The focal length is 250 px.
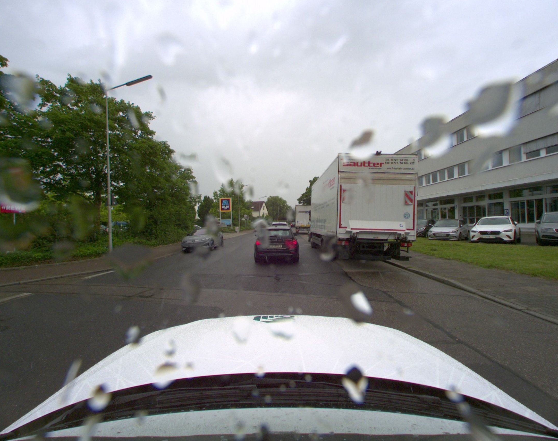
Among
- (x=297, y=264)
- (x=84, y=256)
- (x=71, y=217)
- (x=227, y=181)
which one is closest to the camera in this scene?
(x=297, y=264)

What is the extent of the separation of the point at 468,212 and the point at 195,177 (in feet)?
100

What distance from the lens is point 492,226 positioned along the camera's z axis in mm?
13423

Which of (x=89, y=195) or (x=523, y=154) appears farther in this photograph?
(x=523, y=154)

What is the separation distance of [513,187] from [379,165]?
805 inches

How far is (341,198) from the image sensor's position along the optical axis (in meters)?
8.29

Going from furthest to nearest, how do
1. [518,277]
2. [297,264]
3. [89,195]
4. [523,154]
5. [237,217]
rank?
[237,217]
[523,154]
[89,195]
[297,264]
[518,277]

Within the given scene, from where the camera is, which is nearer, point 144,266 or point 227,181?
point 144,266

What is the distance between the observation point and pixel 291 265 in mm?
9187

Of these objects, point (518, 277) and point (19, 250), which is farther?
point (19, 250)

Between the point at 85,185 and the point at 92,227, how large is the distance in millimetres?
2415

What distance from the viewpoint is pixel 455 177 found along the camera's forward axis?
2917 cm

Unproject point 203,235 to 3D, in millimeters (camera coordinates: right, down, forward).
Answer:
(-4722, 909, 15334)

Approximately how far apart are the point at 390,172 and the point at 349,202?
165 centimetres

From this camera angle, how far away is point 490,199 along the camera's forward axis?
24771 millimetres

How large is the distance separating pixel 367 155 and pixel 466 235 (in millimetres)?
13551

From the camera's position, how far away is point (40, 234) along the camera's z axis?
34.5ft

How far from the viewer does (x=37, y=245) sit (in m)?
10.5

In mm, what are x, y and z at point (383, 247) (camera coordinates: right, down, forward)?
(4247, 1089, 10416)

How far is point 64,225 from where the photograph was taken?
455 inches

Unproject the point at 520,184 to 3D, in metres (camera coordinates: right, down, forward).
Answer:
(18.19, -2.71, 19.66)

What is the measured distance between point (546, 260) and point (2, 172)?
68.4 ft

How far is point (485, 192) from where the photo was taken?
83.1 feet
